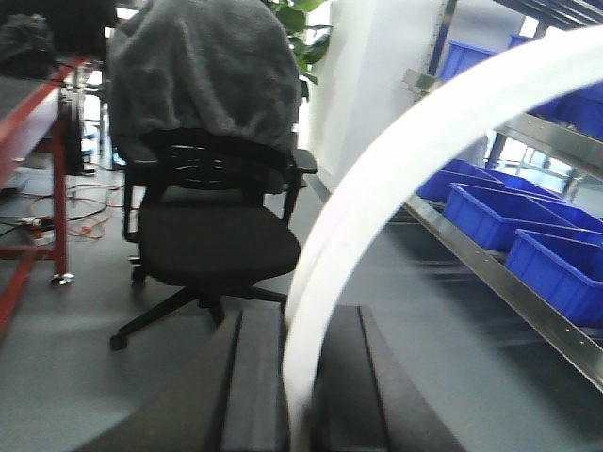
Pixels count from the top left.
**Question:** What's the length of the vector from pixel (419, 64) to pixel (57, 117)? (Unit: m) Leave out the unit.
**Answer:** 1.69

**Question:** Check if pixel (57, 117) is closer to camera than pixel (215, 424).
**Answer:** Nope.

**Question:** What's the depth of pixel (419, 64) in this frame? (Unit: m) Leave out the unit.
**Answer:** 2.33

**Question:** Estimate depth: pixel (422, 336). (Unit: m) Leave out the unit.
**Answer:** 1.80

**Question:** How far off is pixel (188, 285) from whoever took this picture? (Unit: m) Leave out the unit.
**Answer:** 1.29

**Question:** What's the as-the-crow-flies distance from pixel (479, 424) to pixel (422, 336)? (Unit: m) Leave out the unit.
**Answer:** 0.38

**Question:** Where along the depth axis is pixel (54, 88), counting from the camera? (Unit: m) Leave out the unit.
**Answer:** 1.35

